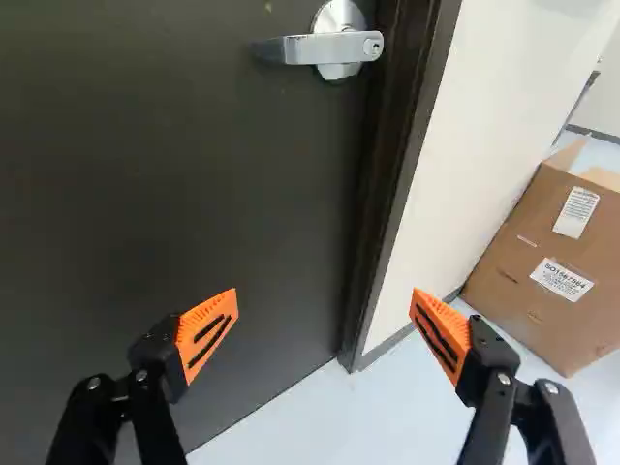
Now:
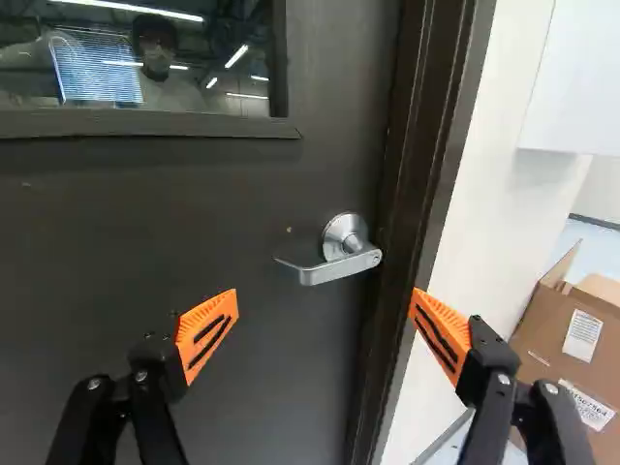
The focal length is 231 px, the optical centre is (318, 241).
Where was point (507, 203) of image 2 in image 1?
[529, 21]
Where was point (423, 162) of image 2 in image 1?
out of view
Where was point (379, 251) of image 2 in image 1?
[380, 35]
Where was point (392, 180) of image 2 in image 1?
out of view
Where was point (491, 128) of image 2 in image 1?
out of view
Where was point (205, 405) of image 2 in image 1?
[201, 243]
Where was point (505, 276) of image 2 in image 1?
[511, 138]
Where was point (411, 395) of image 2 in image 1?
[403, 260]
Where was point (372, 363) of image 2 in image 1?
[367, 218]
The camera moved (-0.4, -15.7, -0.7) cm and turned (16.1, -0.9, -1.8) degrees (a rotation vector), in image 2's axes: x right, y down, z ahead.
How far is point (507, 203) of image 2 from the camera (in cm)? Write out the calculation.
In image 1: (529, 21)
Lens distortion: too large to triangulate
Estimated depth ~ 42.5 cm
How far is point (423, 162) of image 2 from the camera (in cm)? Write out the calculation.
In image 1: out of view, so can't triangulate
Estimated depth ~ 29.0 cm
